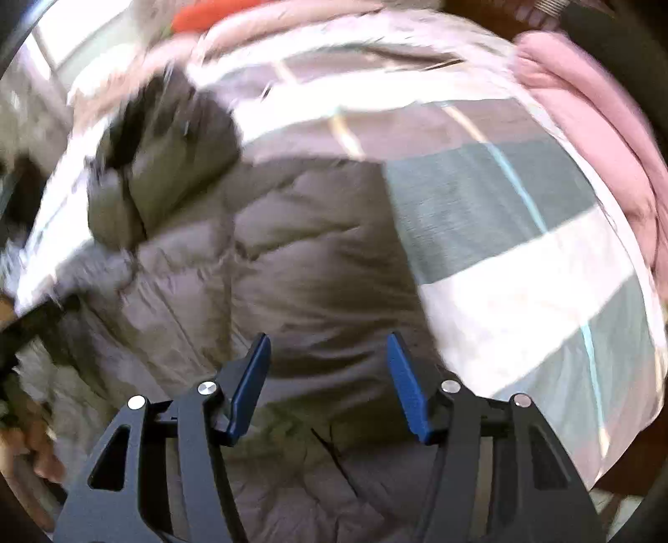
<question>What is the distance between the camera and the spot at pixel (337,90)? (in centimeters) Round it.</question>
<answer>Roughly 36 centimeters.</answer>
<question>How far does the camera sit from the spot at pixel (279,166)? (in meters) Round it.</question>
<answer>Roughly 0.26 meters.</answer>
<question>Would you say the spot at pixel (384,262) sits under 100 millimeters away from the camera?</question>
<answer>No.</answer>
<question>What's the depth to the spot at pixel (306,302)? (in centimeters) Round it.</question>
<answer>Roughly 17 centimeters.</answer>
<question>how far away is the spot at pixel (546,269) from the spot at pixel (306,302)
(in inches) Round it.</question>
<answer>Roughly 11 inches.</answer>
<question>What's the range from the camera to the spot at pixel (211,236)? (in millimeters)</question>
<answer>Roughly 206 millimeters.</answer>
